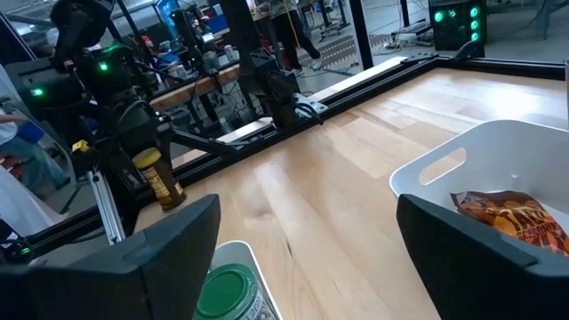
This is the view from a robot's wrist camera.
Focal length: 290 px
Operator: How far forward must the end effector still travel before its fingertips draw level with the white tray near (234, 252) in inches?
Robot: 4.5 inches
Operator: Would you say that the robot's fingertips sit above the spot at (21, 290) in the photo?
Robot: yes
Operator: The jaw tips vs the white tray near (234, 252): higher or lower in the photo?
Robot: higher
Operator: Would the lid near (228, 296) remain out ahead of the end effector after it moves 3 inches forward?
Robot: no
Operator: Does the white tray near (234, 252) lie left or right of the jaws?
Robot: left
